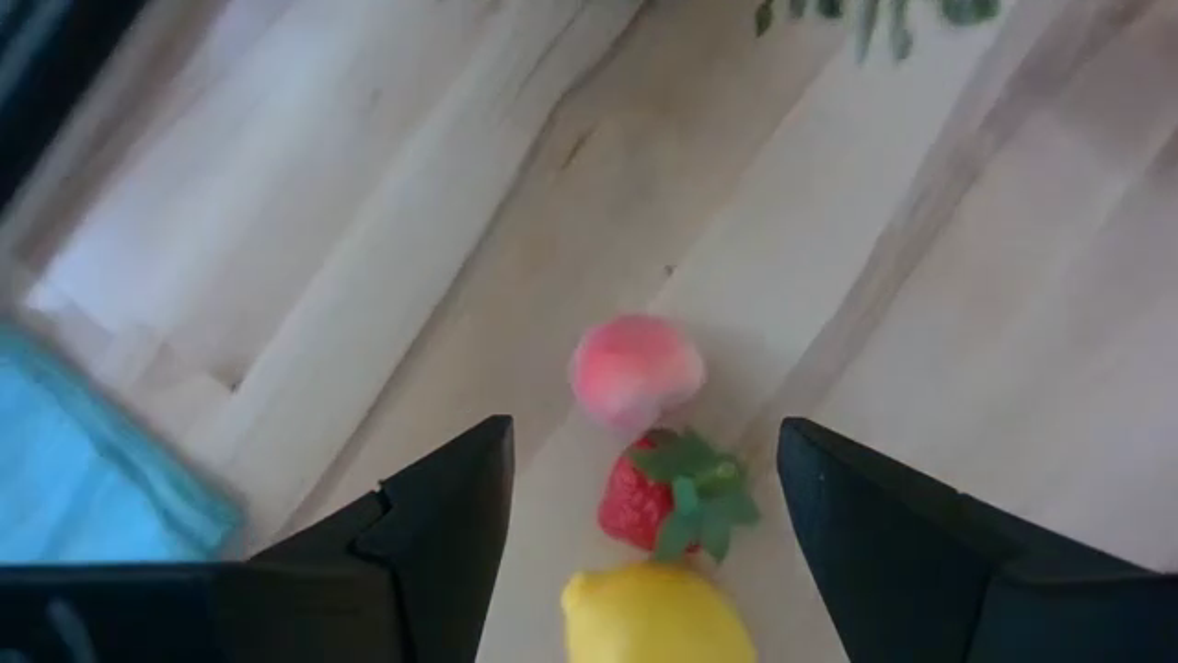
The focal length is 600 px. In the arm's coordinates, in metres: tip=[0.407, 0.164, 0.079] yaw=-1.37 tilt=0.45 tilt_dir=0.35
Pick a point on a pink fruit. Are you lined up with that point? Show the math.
Pink fruit: at (635, 365)
Spot straight below the gripper: (646, 427)
Offset right in the picture ≈ -0.002 m
Offset up in the picture ≈ 0.016 m
Picture right, in the arm's axes = (cos(yaw), sin(yaw)) = (cos(-1.37), sin(-1.37)) = (0.199, -0.980)
Picture up, in the arm's axes = (-sin(yaw), cos(yaw)) = (0.980, 0.199)
Move = offset right × picture right + offset up × picture up = -0.002 × (0.199, -0.980) + 0.016 × (0.980, 0.199) = (0.015, 0.005) m
Goal = tip + move = (0.407, 0.164) + (0.015, 0.005) = (0.422, 0.169) m
Distance to move = √(0.015² + 0.005²) = 0.016 m
Lined up (within 0.02 m)? 0.016 < 0.02, so yes
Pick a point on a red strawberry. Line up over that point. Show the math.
Red strawberry: at (674, 498)
Spot straight below the gripper: (646, 427)
Offset right in the picture ≈ 0.007 m
Offset up in the picture ≈ -0.017 m
Picture right, in the arm's axes = (cos(yaw), sin(yaw)) = (cos(-1.37), sin(-1.37)) = (0.199, -0.980)
Picture up, in the arm's axes = (-sin(yaw), cos(yaw)) = (0.980, 0.199)
Move = offset right × picture right + offset up × picture up = 0.007 × (0.199, -0.980) + (-0.017) × (0.980, 0.199) = (-0.015, -0.010) m
Goal = tip + move = (0.407, 0.164) + (-0.015, -0.010) = (0.392, 0.154) m
Distance to move = √((-0.015)² + (-0.010)²) = 0.018 m
Already lined up (within 0.02 m)? 0.018 < 0.02, so yes
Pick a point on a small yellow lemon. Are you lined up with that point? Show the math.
Small yellow lemon: at (654, 616)
Spot straight below the gripper: (646, 427)
Offset right in the picture ≈ 0.002 m
Offset up in the picture ≈ -0.045 m
Picture right, in the arm's axes = (cos(yaw), sin(yaw)) = (cos(-1.37), sin(-1.37)) = (0.199, -0.980)
Picture up, in the arm's axes = (-sin(yaw), cos(yaw)) = (0.980, 0.199)
Move = offset right × picture right + offset up × picture up = 0.002 × (0.199, -0.980) + (-0.045) × (0.980, 0.199) = (-0.044, -0.011) m
Goal = tip + move = (0.407, 0.164) + (-0.044, -0.011) = (0.363, 0.153) m
Distance to move = √((-0.044)² + (-0.011)²) = 0.045 m
Lined up (within 0.02 m)? 0.045 ≥ 0.02, so no
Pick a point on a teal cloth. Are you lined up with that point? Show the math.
Teal cloth: at (94, 488)
Spot straight below the gripper: (646, 427)
Offset right in the picture ≈ -0.170 m
Offset up in the picture ≈ -0.020 m
Picture right, in the arm's axes = (cos(yaw), sin(yaw)) = (cos(-1.37), sin(-1.37)) = (0.199, -0.980)
Picture up, in the arm's axes = (-sin(yaw), cos(yaw)) = (0.980, 0.199)
Move = offset right × picture right + offset up × picture up = -0.170 × (0.199, -0.980) + (-0.020) × (0.980, 0.199) = (-0.053, 0.163) m
Goal = tip + move = (0.407, 0.164) + (-0.053, 0.163) = (0.354, 0.327) m
Distance to move = √((-0.053)² + 0.163²) = 0.171 m
Lined up (within 0.02 m)? 0.171 ≥ 0.02, so no
